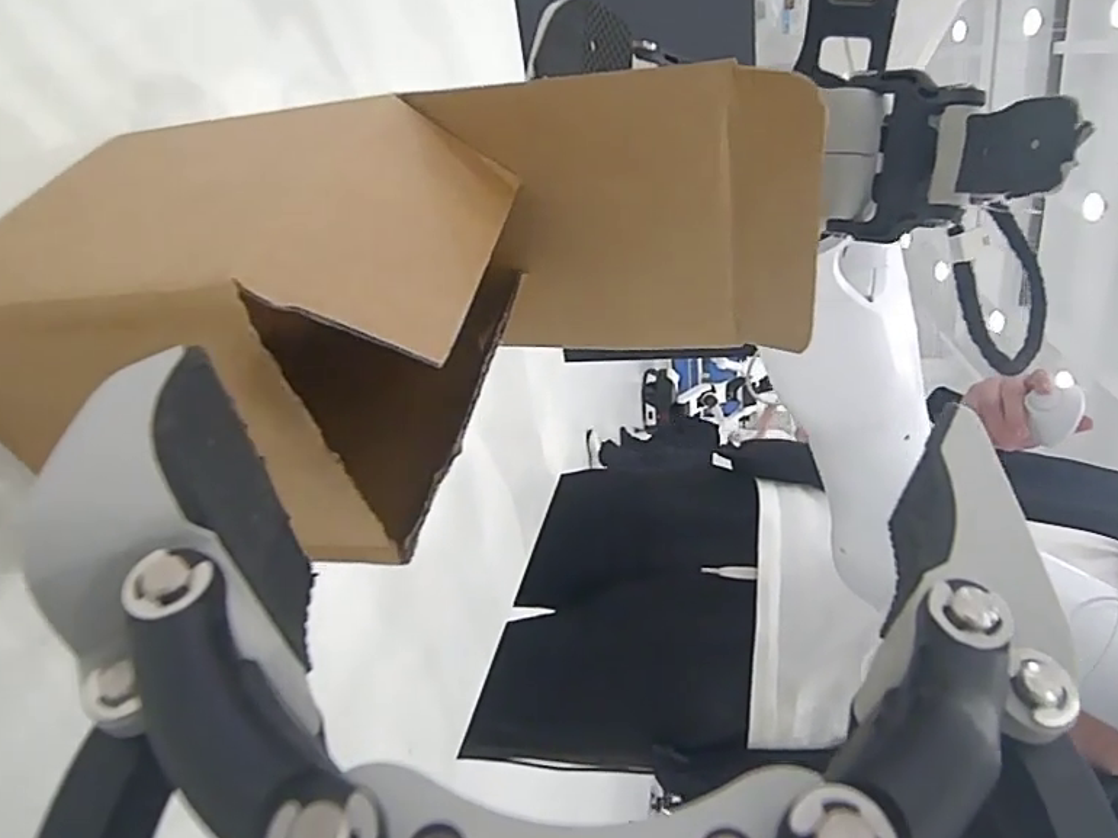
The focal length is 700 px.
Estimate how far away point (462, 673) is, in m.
0.394
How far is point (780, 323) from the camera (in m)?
0.177
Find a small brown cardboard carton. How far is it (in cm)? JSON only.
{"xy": [350, 257], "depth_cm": 12.3}
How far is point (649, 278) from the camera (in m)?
0.178
